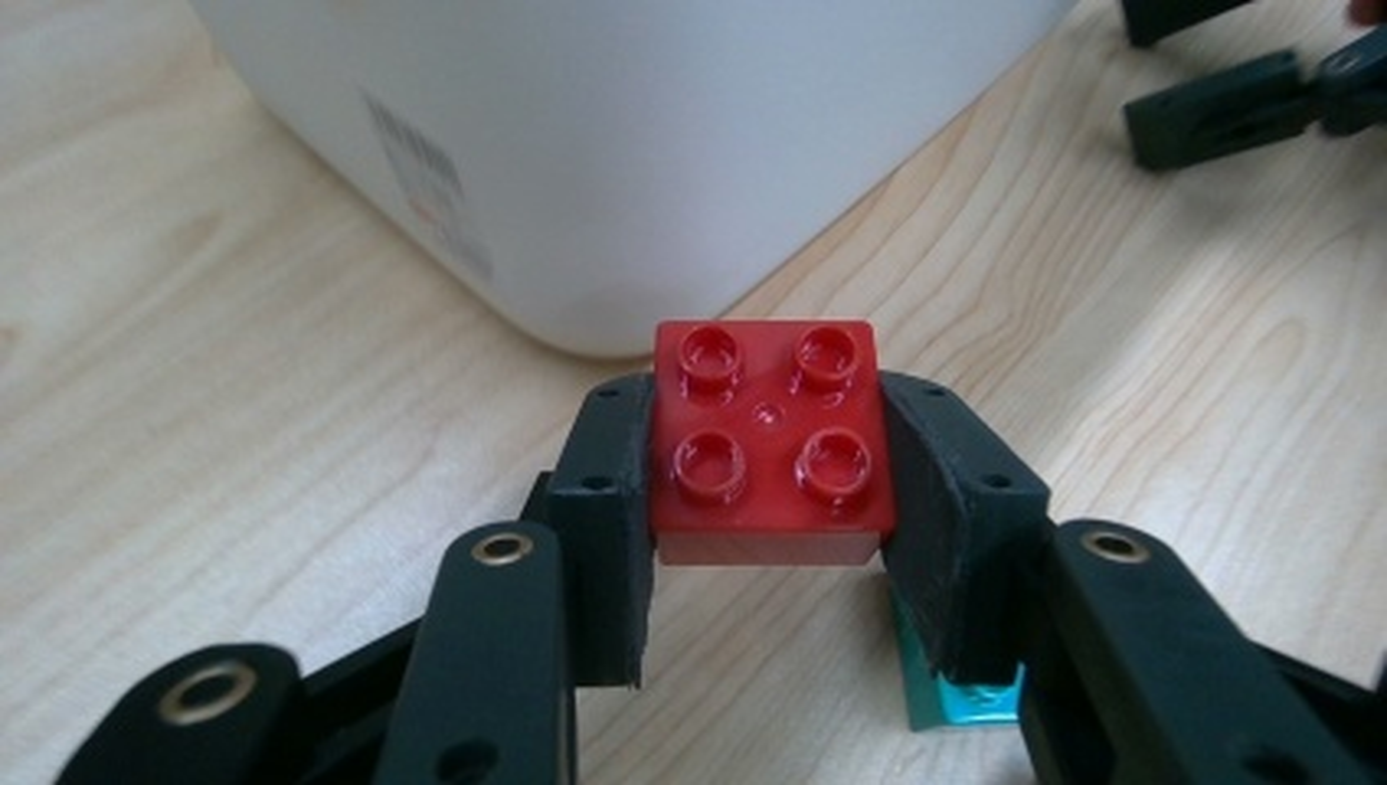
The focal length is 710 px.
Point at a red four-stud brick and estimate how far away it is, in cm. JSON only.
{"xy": [763, 446], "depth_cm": 9.2}
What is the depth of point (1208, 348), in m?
0.18
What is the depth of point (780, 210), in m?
0.15
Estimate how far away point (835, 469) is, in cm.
9.1
